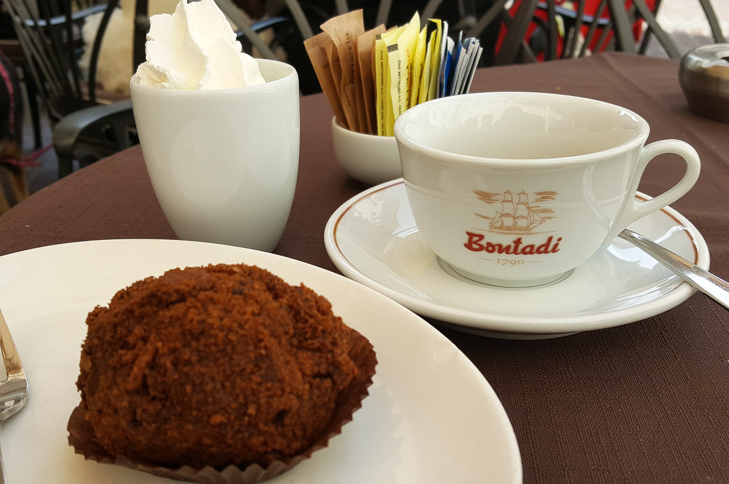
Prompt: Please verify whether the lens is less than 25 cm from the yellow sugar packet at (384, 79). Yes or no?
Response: No

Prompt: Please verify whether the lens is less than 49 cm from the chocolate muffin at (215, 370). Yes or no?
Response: Yes

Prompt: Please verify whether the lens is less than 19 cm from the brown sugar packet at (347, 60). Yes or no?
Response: No

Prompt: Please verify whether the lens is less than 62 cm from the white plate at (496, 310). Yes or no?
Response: Yes

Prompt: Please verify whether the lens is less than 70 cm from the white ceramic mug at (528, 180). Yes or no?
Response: Yes

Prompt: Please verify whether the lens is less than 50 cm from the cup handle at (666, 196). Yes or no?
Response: Yes

